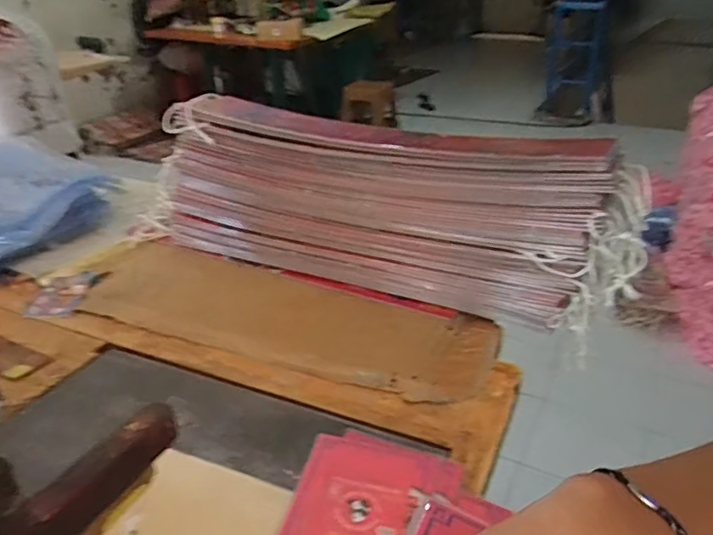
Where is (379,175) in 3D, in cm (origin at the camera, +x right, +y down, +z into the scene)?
(2.8, -10.9, 69.6)

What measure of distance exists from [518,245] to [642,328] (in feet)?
6.134

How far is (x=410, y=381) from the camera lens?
0.585 m

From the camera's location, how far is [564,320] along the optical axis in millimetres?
644

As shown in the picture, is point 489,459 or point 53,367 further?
point 53,367

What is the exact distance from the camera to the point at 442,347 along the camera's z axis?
651mm

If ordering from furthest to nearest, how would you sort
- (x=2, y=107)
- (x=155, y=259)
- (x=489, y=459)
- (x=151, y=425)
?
(x=2, y=107) > (x=155, y=259) > (x=489, y=459) > (x=151, y=425)

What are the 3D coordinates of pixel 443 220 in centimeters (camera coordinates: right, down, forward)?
(10.1, -5.5, 67.8)

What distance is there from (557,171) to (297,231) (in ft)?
1.082

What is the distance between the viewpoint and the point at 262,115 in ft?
2.659

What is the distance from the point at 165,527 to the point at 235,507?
0.171ft

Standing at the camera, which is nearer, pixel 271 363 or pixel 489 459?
pixel 489 459

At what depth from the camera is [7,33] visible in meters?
1.671

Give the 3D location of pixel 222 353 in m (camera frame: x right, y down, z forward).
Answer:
(-0.149, 0.096, 0.653)

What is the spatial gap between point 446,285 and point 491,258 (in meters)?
0.069

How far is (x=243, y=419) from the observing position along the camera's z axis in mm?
547

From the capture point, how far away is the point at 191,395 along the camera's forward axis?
569mm

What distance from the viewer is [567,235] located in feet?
2.006

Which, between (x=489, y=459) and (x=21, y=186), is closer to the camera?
(x=489, y=459)

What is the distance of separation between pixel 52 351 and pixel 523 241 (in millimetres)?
545

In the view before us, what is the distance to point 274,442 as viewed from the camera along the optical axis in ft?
1.714

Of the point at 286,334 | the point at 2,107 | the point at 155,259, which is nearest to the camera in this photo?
the point at 286,334

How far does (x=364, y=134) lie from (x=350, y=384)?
335 millimetres
